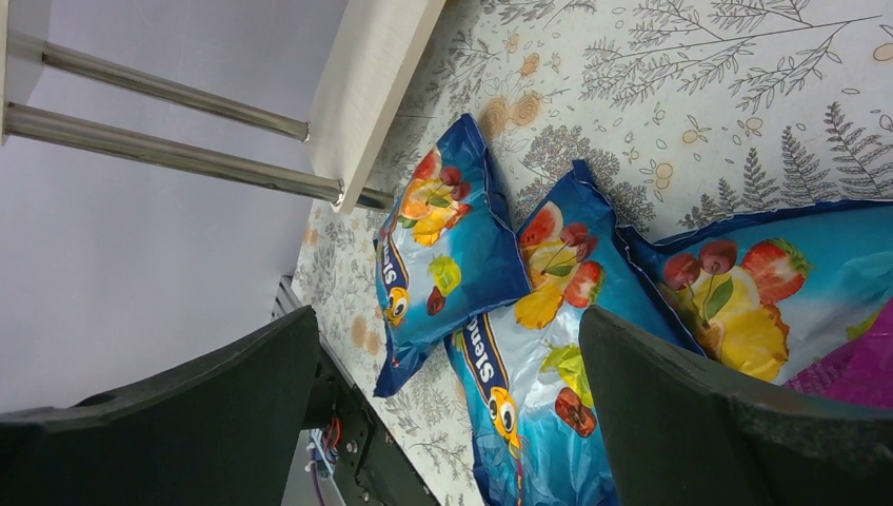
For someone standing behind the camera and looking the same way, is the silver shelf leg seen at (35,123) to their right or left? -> left
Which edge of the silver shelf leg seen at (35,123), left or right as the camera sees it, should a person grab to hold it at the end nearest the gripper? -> right
